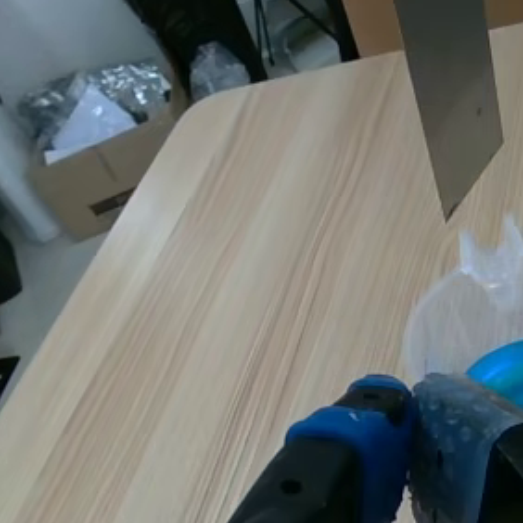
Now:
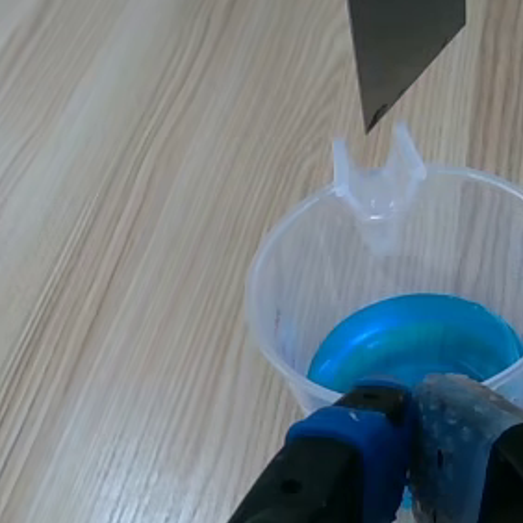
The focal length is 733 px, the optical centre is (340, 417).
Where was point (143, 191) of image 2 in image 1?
[318, 275]
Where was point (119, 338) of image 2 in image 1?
[308, 388]
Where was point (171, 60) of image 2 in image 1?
[333, 169]
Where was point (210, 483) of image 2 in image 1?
hidden
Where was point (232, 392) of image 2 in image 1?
hidden
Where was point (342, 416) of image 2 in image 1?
on the gripper
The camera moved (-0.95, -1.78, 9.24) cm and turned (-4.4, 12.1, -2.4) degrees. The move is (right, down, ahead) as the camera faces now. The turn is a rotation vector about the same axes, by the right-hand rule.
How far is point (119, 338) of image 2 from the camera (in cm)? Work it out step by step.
In image 1: (308, 388)
Lens distortion: small
With the camera's turn undone = (308, 388) rotated by (4.4, -12.1, 2.4) degrees = (151, 325)
Parallax in x = 151 - 119 = 32 px
Pixels from centre = 151 - 340 = -189 px
Depth = (focal length * move right - pixels from centre * move ahead) / parallax = (733 * (-0.95) - (-189) * 9.24) / 32 = (-696.35 - (-1746.36)) / 32 = 1050.01 / 32 = 32.8 cm
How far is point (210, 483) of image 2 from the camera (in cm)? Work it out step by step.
In image 1: hidden, so can't triangulate
Depth ≈ 28.0 cm
